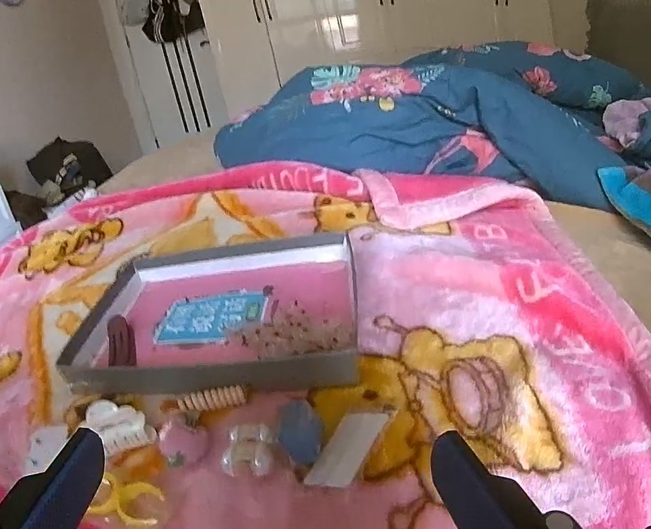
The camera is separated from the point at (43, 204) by 66 inches.
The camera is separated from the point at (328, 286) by 19 inches.
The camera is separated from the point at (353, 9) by 92 inches.
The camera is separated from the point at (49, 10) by 80 inches.
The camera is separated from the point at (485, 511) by 3 inches.
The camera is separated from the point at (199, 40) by 116 inches.
